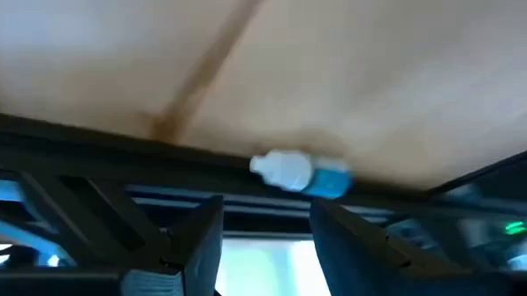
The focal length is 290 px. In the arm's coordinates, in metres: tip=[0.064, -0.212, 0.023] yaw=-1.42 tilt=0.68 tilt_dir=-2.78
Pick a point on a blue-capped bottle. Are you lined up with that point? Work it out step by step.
Blue-capped bottle: at (301, 172)
Going straight down, the gripper lands at: (255, 139)
Error right in the image ≈ 0.021 m
Error up in the image ≈ -0.017 m
Image right, in the arm's axes = (cos(yaw), sin(yaw)) = (cos(-1.42), sin(-1.42)) = (0.150, -0.989)
Image up, in the arm's axes = (-sin(yaw), cos(yaw)) = (0.989, 0.150)
Move = error right * image right + error up * image up = 0.021 * (0.150, -0.989) + (-0.017) * (0.989, 0.150) = (-0.014, -0.023) m
Target = tip + move = (0.064, -0.212) + (-0.014, -0.023) = (0.050, -0.235) m
Length of the move = sqrt((-0.014)^2 + (-0.023)^2) = 0.027 m
Lined up (within 0.02 m)? 0.027 >= 0.02, so no
